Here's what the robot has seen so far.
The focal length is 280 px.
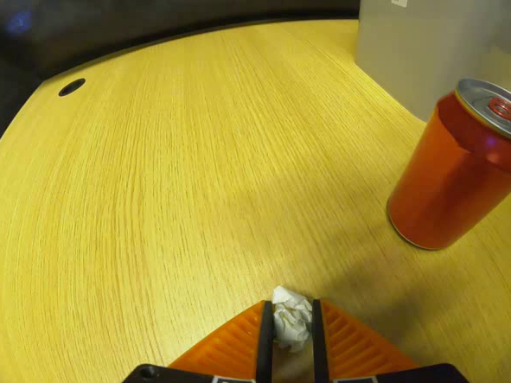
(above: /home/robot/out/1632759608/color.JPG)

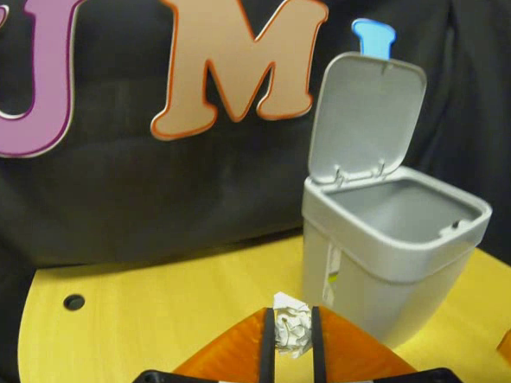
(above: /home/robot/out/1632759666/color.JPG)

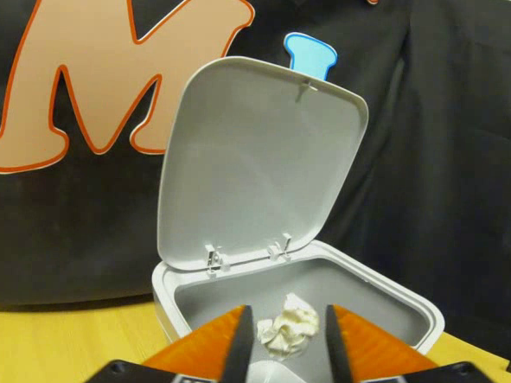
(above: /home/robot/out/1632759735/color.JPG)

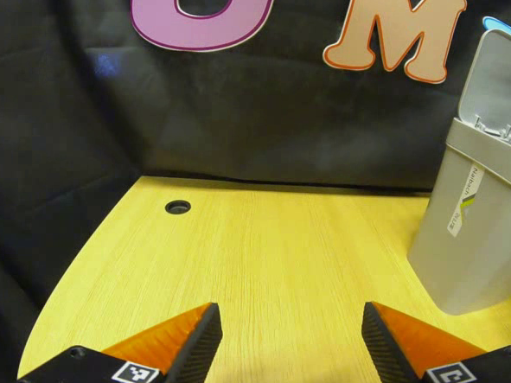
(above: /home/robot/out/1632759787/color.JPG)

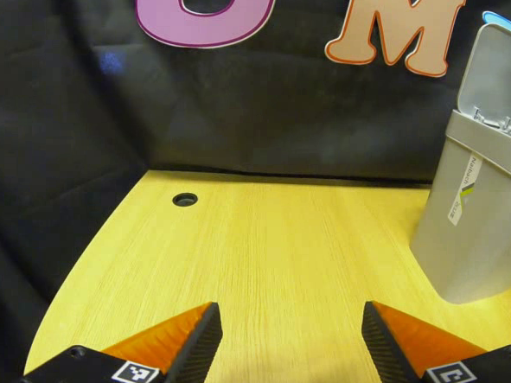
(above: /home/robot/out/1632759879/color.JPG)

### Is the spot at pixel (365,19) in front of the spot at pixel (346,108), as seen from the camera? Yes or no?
Yes

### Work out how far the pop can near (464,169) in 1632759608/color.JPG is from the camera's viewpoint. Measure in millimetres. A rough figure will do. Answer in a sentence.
The distance between the lens and the pop can near (464,169) in 1632759608/color.JPG is 98 mm.

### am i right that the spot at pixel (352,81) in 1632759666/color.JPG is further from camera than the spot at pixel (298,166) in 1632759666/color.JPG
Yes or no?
No

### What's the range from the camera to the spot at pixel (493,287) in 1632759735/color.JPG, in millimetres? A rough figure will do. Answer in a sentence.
The estimated depth of the spot at pixel (493,287) in 1632759735/color.JPG from the camera is 478 mm.

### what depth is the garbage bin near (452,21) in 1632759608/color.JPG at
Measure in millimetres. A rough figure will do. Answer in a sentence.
Looking through the camera, the garbage bin near (452,21) in 1632759608/color.JPG is about 145 mm away.

